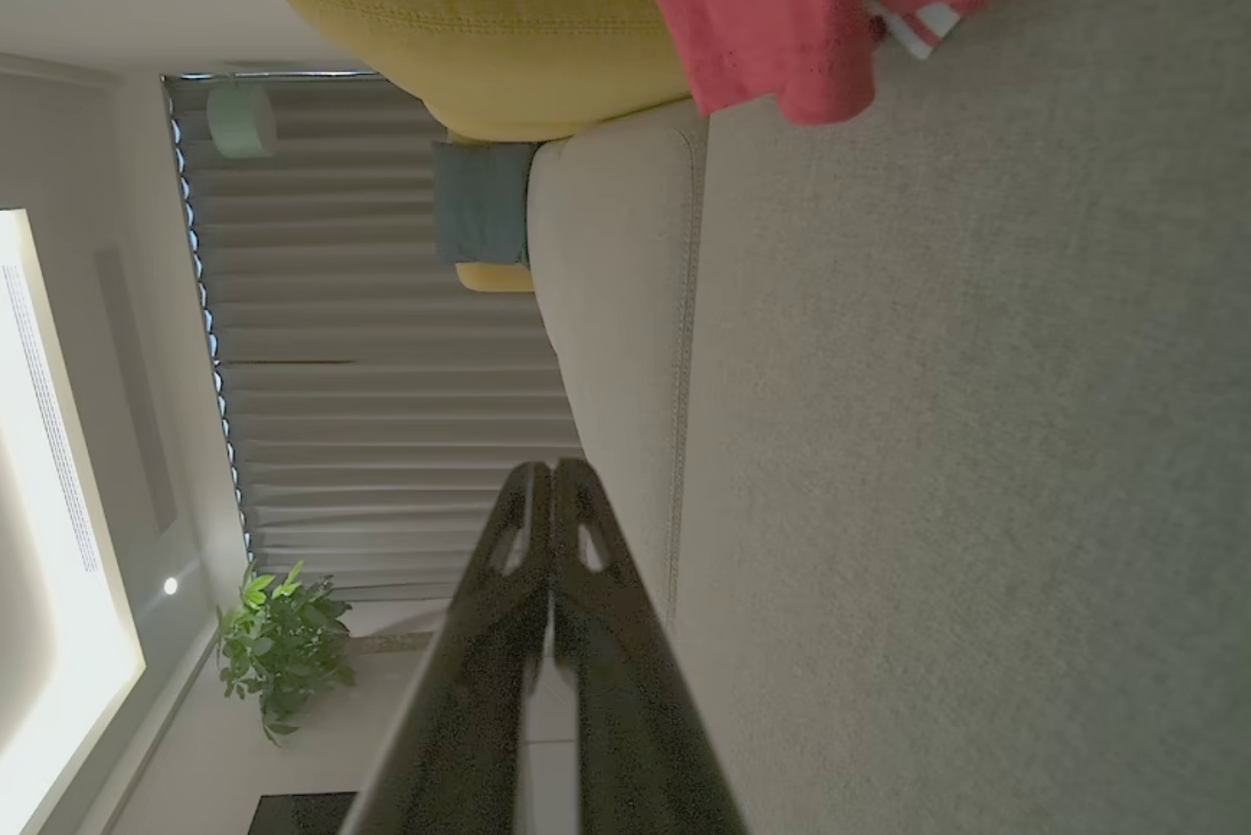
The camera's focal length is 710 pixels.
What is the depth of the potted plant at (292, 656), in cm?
358.8
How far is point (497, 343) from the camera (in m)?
3.966
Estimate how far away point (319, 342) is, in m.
3.880
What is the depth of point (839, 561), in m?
0.230
